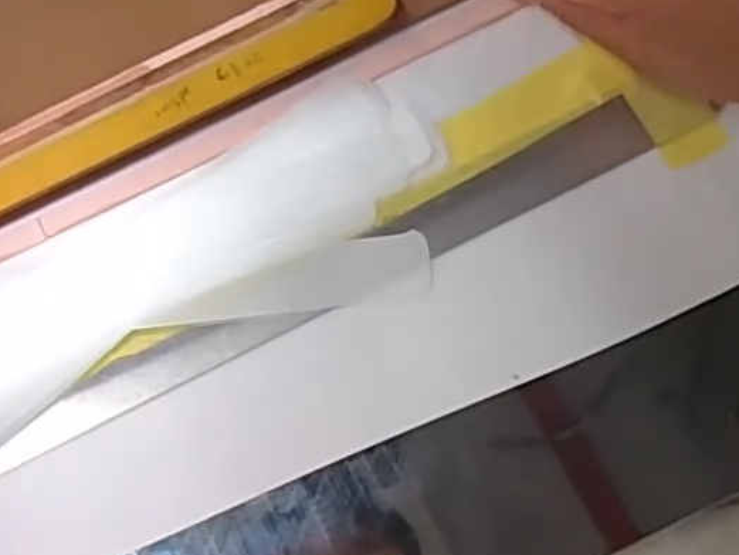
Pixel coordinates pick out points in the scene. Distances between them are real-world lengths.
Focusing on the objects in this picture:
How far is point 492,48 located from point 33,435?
229 millimetres

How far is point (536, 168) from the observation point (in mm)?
330

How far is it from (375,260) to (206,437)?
0.092m

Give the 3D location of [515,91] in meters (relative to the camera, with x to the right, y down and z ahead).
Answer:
(0.052, -0.070, 0.333)

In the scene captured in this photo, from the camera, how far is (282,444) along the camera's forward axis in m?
0.300

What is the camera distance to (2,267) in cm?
29.9

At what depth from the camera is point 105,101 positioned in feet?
0.992

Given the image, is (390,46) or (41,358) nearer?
(41,358)

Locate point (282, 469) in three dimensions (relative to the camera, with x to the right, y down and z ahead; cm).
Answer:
(-3.3, 7.1, 29.9)

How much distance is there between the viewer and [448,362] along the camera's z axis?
0.309m

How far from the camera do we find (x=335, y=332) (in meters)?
0.306

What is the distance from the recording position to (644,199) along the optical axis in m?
0.326

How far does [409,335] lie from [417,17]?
0.413 ft

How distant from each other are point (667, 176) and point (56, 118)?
0.229m

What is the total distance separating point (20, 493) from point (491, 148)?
0.220 m

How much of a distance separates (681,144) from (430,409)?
137mm

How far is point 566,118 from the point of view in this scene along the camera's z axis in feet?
1.096

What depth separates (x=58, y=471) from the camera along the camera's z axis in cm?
28.8

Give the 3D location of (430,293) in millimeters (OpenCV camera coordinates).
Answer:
(20, 6, 314)
